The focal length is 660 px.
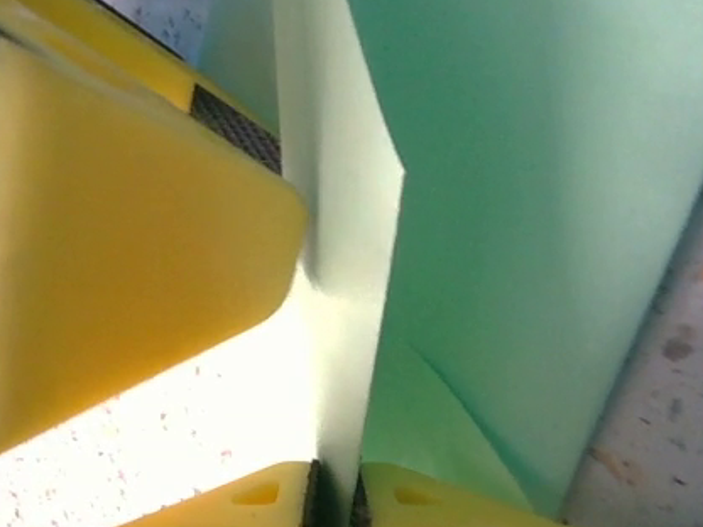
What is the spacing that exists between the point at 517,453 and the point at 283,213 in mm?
48

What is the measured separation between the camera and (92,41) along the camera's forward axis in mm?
106

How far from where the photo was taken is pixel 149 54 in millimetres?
107

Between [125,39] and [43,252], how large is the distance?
6.8 cm

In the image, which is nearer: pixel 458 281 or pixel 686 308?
pixel 686 308

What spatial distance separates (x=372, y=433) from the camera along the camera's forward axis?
0.106 m

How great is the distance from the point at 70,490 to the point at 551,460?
0.542 feet

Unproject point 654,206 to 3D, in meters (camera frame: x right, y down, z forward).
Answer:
(0.034, -0.006, 0.076)

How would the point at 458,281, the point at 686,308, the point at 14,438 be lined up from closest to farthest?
the point at 14,438 → the point at 686,308 → the point at 458,281

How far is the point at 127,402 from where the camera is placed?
0.169 m

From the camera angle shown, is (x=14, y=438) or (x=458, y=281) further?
(x=458, y=281)

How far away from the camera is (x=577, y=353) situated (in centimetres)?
8.4

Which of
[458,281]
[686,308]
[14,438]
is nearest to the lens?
[14,438]

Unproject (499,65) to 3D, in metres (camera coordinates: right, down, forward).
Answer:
(0.019, -0.026, 0.087)

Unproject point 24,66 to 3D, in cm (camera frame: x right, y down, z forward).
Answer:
(-2.3, -1.4, 4.4)

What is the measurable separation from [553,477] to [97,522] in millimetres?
150

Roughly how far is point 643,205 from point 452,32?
0.035 metres

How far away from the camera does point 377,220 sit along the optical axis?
0.079m

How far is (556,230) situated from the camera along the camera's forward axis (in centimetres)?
8.4

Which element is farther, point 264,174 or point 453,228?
point 453,228

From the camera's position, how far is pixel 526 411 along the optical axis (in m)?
0.090

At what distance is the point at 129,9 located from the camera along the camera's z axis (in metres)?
0.149

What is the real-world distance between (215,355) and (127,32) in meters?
0.066
